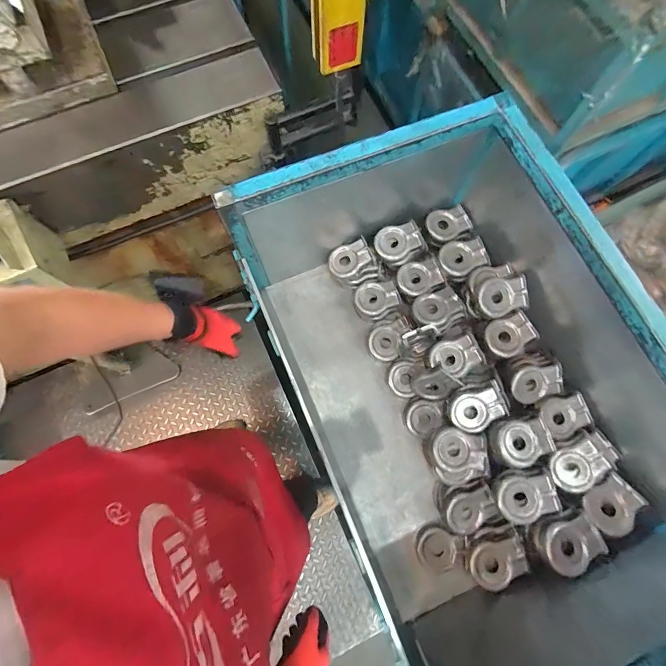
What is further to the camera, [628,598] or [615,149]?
[615,149]

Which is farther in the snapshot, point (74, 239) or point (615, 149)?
point (615, 149)

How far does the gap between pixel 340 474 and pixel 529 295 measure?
26.13 inches

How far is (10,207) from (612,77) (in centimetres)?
128.8

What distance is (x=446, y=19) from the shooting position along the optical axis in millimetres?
1204

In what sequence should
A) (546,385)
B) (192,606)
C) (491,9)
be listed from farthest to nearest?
(491,9) → (546,385) → (192,606)

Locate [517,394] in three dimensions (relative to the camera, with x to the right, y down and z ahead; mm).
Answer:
(447, 149, 852)

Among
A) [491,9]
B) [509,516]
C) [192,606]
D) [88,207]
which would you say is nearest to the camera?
[192,606]

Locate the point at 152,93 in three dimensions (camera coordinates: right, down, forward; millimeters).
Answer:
(-341, -451, 662)

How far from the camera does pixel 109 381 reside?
115.7 centimetres

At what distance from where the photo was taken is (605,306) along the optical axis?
806mm

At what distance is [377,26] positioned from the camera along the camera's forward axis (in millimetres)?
1568

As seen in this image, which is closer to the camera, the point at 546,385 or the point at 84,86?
the point at 84,86

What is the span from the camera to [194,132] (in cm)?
64.1

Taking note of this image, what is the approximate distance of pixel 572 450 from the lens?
2.557 ft

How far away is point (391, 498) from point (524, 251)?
2.287 ft

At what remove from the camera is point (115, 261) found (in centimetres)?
86.7

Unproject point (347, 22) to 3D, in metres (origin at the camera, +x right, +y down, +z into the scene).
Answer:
(0.022, -0.451, 0.511)

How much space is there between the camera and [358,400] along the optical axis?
92.9 cm

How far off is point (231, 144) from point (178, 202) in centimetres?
18.6

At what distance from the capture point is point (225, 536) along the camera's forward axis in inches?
13.44

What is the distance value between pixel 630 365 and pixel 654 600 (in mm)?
455

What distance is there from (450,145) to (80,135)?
28.52 inches
